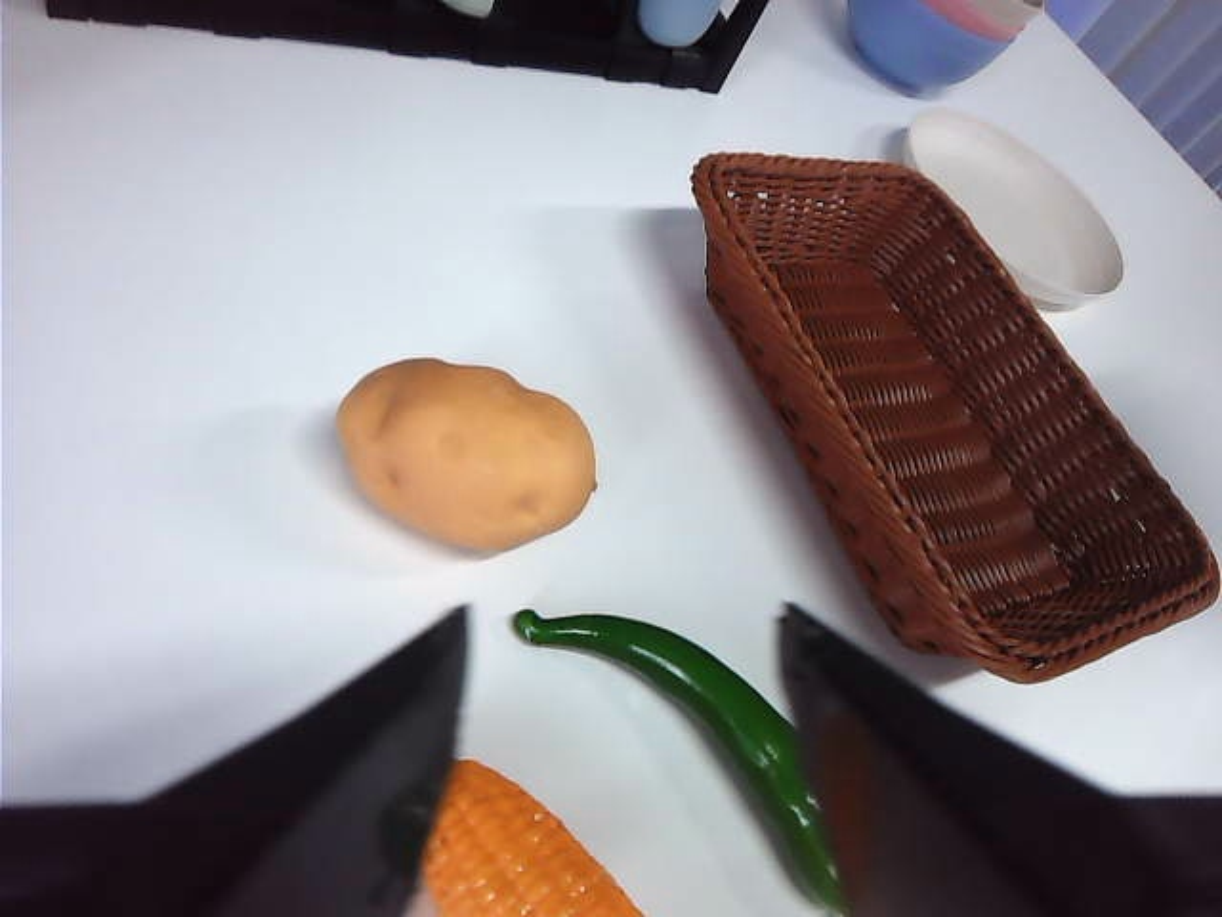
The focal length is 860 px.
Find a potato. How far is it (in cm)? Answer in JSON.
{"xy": [468, 455], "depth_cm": 28.5}
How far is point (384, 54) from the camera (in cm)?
49.2
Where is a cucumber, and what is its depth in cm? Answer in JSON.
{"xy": [707, 700], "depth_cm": 31.5}
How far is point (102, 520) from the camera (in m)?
0.295
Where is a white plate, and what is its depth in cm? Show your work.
Location: (1011, 201)
Edge pixels: (925, 113), (1103, 293)
Size in the image = √((1103 − 925)² + (293 − 113)²) = 253 px
Actual size ≈ 20.0 cm
Distance = focal length × actual size / size in the image = 860 × 20.0 / 253 = 68.0 cm
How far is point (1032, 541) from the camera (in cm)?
44.3
